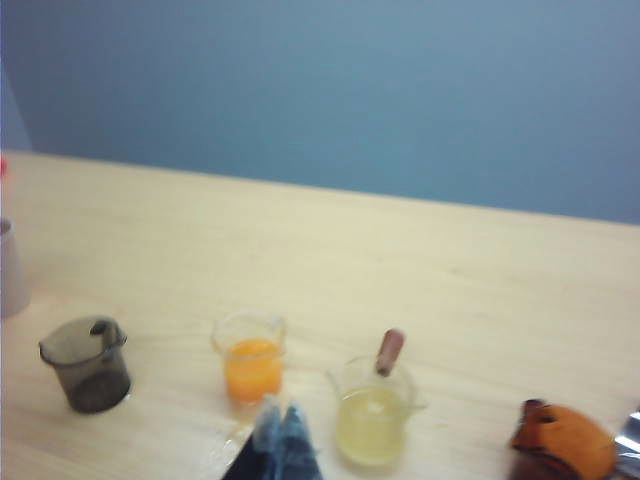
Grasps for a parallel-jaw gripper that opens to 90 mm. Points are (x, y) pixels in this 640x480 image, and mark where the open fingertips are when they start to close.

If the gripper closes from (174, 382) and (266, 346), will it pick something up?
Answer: No

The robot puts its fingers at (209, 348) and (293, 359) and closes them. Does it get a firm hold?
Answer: Yes

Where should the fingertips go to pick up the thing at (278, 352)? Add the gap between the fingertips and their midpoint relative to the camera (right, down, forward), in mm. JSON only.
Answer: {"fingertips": [[203, 354], [295, 353]], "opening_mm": 84, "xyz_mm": [-69, 105, 415]}

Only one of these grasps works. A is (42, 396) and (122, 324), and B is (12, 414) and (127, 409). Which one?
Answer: A

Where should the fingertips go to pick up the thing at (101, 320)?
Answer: [[34, 381], [140, 340]]

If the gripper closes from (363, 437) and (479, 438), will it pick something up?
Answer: No

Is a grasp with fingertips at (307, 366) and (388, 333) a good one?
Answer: No

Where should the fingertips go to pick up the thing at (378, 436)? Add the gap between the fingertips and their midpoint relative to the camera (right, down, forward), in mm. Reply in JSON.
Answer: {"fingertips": [[326, 394], [413, 358]], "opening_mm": 89, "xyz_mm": [40, 119, 396]}

